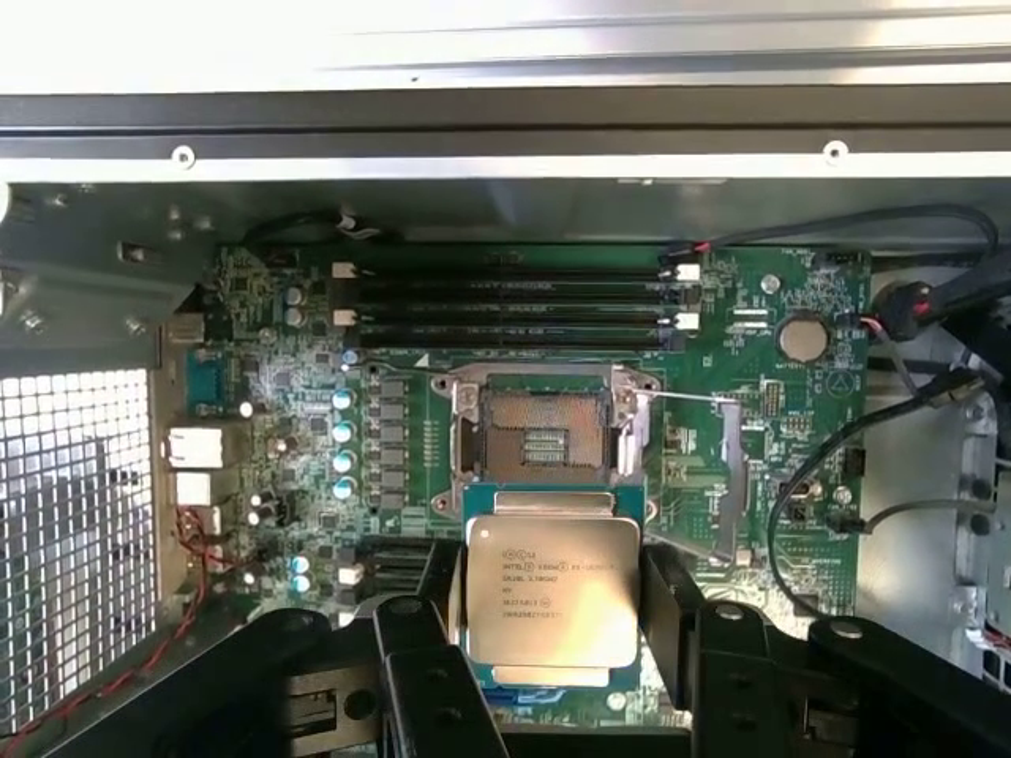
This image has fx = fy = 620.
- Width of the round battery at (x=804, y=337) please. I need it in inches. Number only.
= 0.9
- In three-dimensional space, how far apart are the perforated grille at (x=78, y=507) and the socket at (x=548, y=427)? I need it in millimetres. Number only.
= 184
